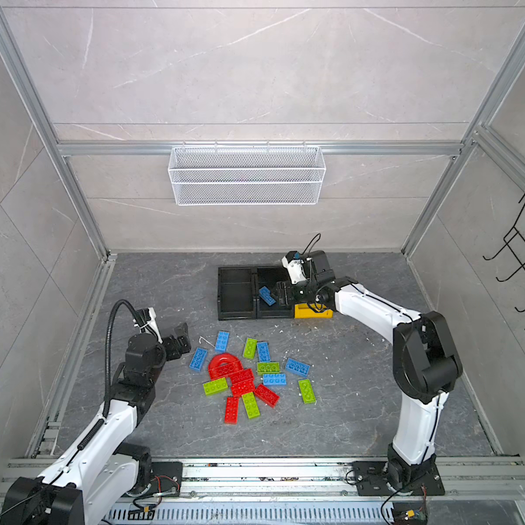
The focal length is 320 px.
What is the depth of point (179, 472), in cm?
75.7
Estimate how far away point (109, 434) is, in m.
0.520
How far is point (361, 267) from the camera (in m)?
1.191
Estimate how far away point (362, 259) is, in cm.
121.4
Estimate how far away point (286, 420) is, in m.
0.840
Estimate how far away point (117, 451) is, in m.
0.653
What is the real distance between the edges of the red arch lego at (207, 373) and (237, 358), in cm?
9.5
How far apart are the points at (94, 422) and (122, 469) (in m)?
0.134
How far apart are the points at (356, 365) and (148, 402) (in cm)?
60.9
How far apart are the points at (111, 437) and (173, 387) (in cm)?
37.9
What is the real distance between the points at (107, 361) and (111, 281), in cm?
60.6
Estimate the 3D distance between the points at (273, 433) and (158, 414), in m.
0.307
